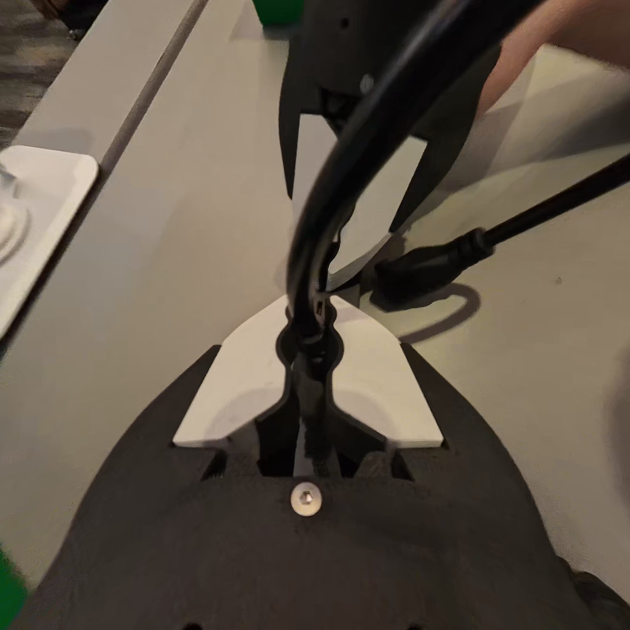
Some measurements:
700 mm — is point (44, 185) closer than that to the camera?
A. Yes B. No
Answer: A. Yes
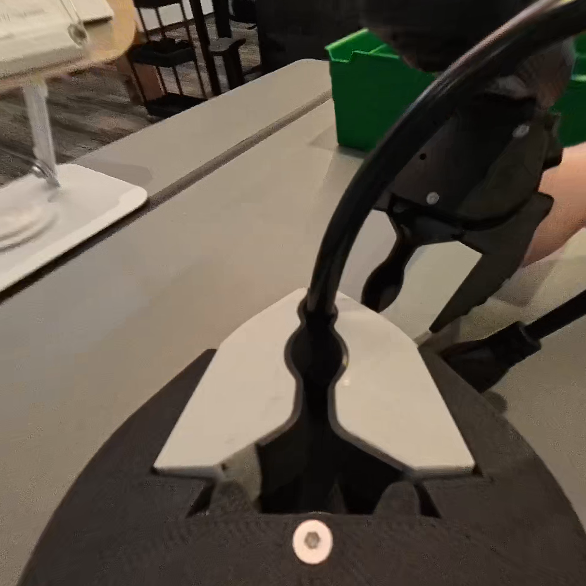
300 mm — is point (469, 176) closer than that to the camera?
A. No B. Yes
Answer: B. Yes
